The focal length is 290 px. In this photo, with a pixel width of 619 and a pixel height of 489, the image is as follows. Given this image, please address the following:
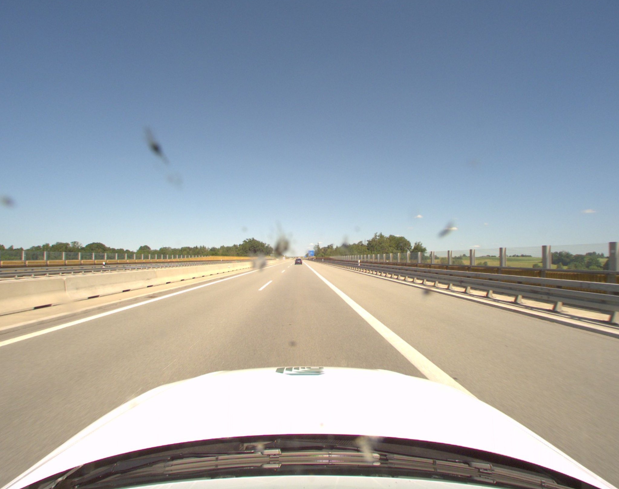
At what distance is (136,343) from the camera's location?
5.15 m

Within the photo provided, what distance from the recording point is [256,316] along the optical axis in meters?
7.60

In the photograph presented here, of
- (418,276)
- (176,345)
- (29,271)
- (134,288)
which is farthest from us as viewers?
(29,271)

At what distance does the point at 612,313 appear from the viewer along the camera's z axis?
648 centimetres

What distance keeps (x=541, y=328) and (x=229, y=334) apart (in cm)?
632

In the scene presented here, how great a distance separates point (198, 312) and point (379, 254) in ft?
78.0

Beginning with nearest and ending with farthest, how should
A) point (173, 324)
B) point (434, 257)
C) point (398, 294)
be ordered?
point (173, 324)
point (398, 294)
point (434, 257)

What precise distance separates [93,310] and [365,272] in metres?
22.1

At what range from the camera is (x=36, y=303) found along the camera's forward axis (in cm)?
779

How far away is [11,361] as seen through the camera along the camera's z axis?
4.23m

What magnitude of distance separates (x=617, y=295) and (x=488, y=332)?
426cm

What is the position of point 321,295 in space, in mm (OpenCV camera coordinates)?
(449, 2039, 11897)

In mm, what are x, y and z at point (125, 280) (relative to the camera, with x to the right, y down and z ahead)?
(-7972, 1539, 12271)

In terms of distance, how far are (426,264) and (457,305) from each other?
383 inches

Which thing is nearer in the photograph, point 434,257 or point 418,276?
point 418,276

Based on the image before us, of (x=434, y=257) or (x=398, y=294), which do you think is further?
(x=434, y=257)

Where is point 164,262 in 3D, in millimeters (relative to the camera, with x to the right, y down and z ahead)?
(-23863, 2841, 46859)

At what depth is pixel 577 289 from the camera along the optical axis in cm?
853

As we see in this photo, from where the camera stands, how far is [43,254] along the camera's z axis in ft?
80.3

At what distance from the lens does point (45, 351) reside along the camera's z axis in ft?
15.4

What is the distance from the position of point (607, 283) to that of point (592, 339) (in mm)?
1987

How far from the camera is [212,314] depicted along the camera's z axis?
7.89 m

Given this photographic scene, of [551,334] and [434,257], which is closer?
[551,334]
